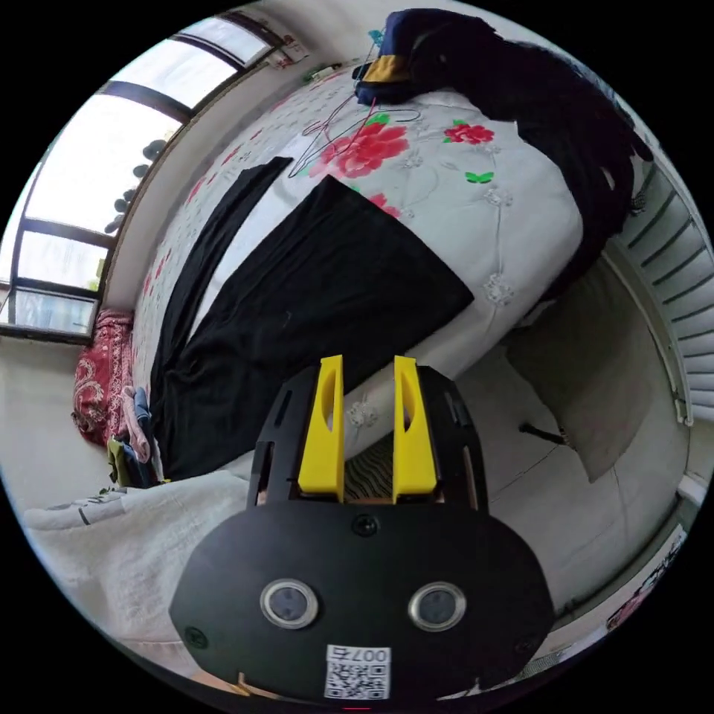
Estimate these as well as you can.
Prompt: Are the camera and the surface at [324, 297] less than 20 cm apart? Write 1 for yes and 0 for no.
Response: 0

Prompt: Estimate how far from the lens the surface at [277, 323] is. Answer in a sentence.
Response: It's 31.9 cm away.

Prompt: Depth estimate for the surface at [372, 386], please. Answer in a sentence.
Response: It's roughly 24.5 cm from the lens.

Prompt: Say which is nearer to the lens: the surface at [236, 296] or the surface at [408, 346]. Tell me briefly.
Response: Closer: the surface at [408, 346]

Prompt: camera to the surface at [536, 289] distance pls
Tell me briefly.
Response: Estimated at 18.6 cm.

Prompt: Could you tell me how far apart the surface at [277, 323] and the surface at [372, 386] really are? Tell me briefly.
Response: Somewhere around 18.7 cm.

